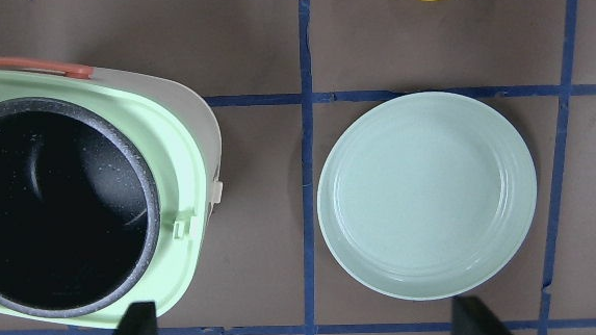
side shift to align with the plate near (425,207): right 14.1 cm
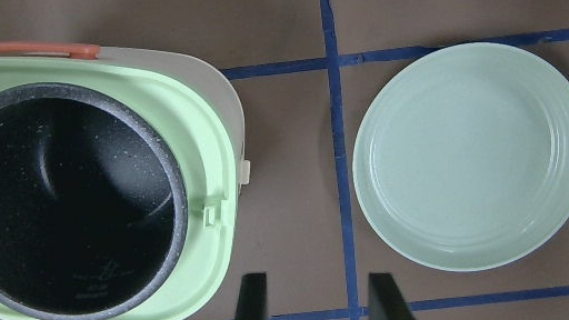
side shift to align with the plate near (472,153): right 15.6 cm
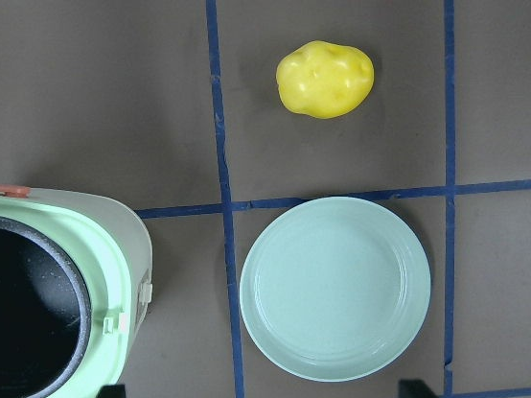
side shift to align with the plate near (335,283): right 10.6 cm
